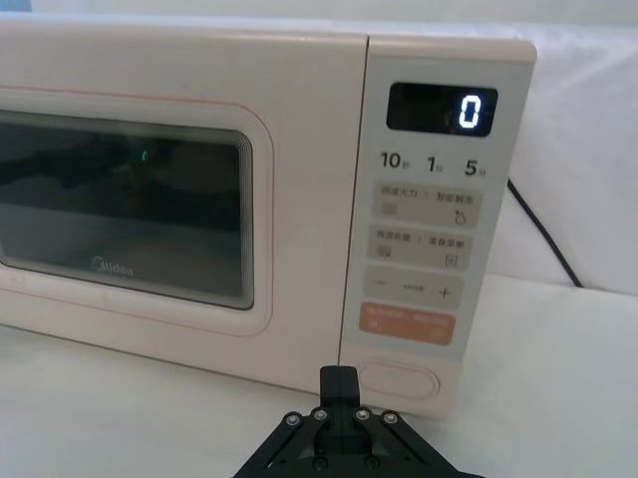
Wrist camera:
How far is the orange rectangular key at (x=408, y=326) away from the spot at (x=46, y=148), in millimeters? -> 274
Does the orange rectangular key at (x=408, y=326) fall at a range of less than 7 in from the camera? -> No.
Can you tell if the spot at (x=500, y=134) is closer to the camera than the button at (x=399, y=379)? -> Yes.
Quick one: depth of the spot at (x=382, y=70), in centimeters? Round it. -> 20
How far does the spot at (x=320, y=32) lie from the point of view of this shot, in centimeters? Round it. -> 21
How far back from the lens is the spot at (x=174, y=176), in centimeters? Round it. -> 26
